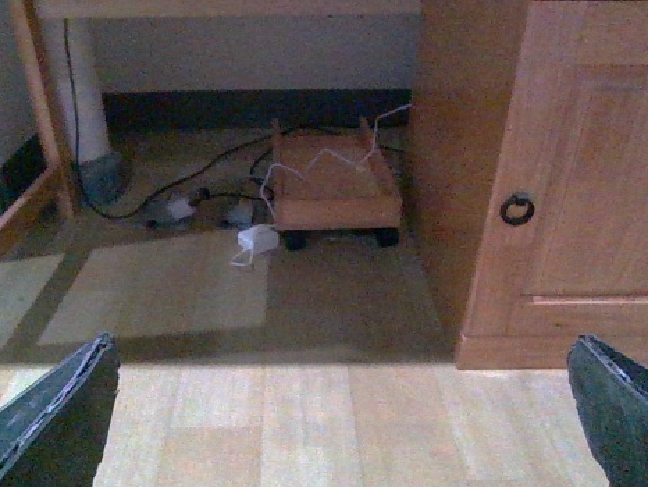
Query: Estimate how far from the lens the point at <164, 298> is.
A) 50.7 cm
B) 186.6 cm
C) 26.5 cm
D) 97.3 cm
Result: D
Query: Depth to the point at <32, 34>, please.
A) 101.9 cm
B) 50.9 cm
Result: A
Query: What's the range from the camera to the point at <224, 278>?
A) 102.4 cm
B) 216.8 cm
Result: A
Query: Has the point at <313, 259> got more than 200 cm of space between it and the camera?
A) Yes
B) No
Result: B
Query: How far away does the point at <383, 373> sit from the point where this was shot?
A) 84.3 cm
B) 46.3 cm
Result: A
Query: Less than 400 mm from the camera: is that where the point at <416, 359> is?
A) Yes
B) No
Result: B
